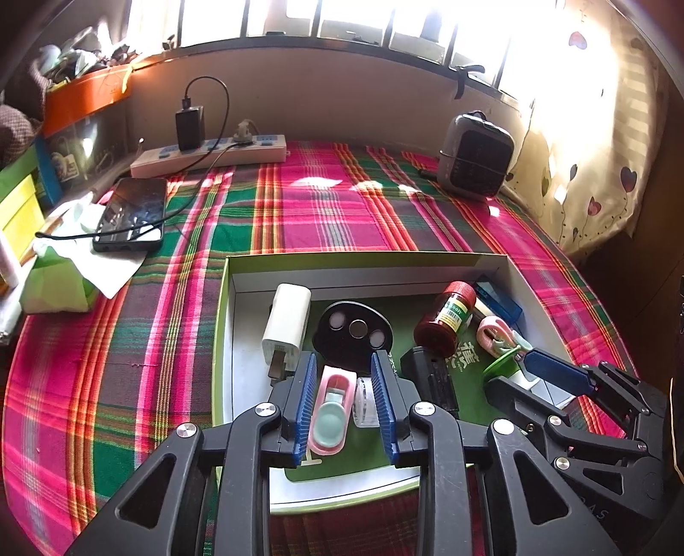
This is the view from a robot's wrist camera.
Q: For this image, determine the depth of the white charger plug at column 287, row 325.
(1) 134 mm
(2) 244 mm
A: (1) 134 mm
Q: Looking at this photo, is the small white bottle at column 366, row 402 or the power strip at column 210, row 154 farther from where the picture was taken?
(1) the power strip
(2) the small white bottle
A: (1) the power strip
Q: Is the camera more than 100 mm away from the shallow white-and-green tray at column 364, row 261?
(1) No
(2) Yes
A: (2) Yes
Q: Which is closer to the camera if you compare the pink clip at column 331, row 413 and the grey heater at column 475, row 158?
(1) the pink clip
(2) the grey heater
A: (1) the pink clip
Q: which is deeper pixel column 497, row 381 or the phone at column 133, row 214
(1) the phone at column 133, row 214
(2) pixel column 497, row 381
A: (1) the phone at column 133, row 214
